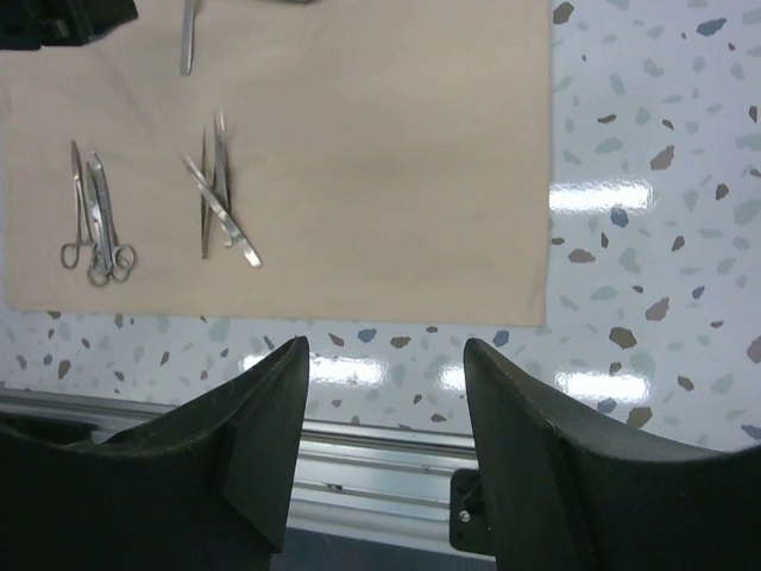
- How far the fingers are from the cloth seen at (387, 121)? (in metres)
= 0.321
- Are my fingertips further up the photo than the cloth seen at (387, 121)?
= no
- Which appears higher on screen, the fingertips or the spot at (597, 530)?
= the fingertips
